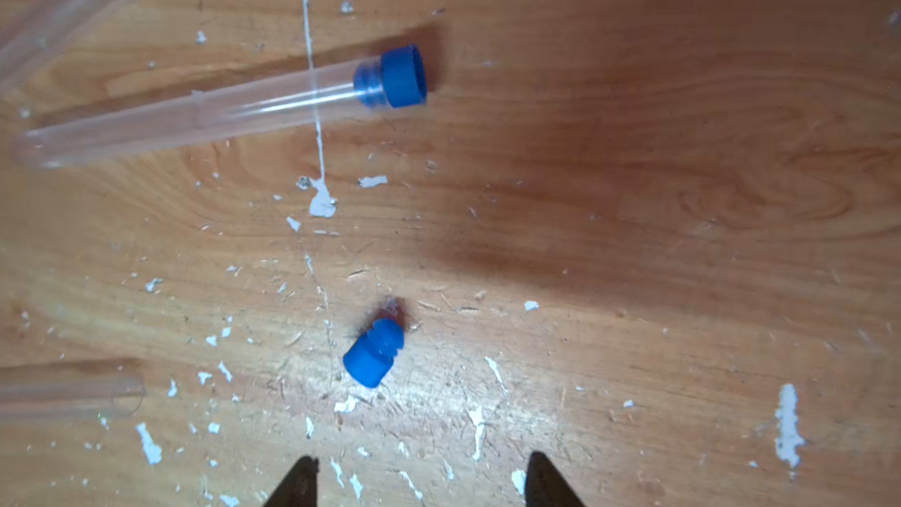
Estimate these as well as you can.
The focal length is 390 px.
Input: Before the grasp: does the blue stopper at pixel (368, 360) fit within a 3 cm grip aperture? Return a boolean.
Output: true
